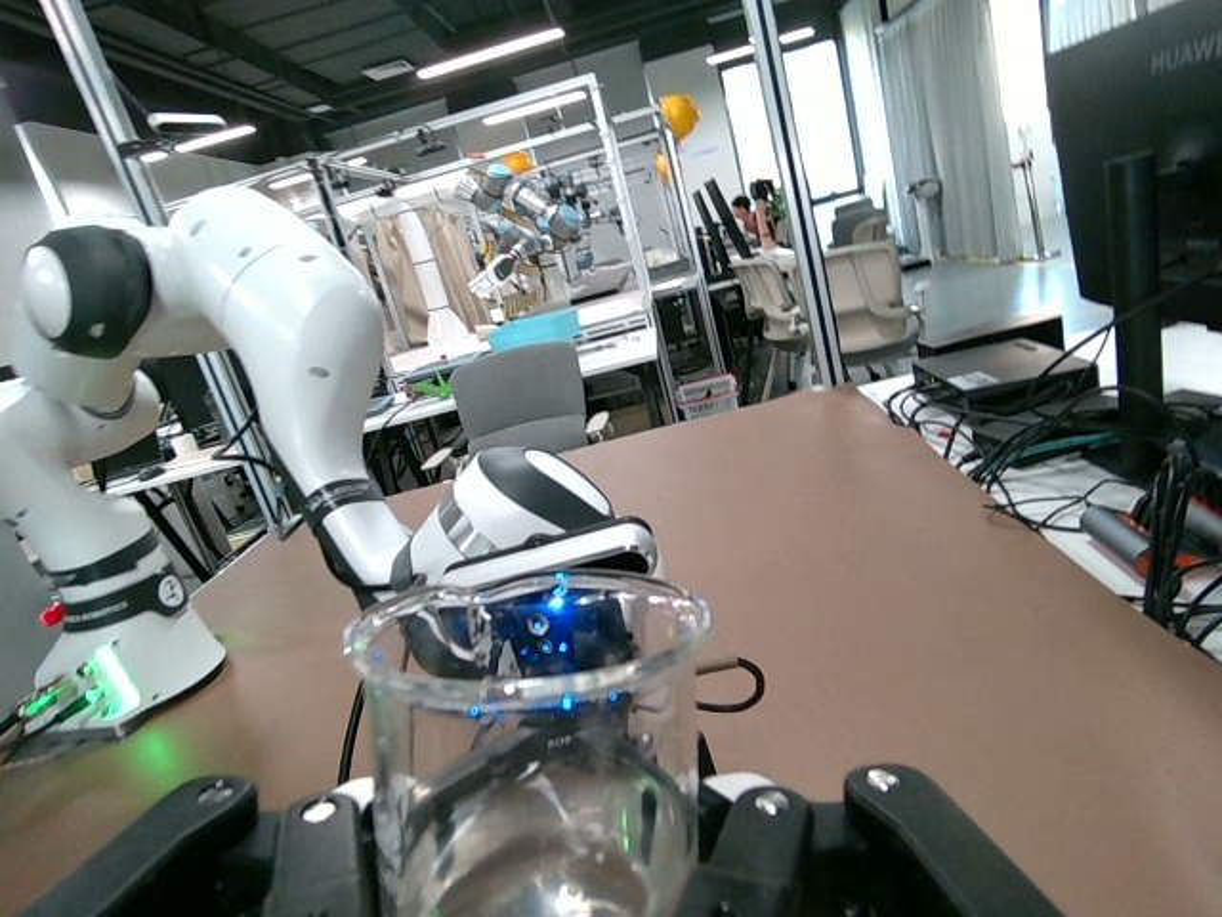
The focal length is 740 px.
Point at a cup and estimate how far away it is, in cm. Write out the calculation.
Position in the image: (531, 702)
Edges: (375, 745), (695, 745)
Size in the image = 695 - 375 = 320 px
Actual size ≈ 4.3 cm
Depth = focal length · actual size / size in the image = 740 · 4.3 / 320 = 9.9 cm
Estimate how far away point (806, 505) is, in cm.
93.2
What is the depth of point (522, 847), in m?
0.089
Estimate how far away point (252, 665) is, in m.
0.914
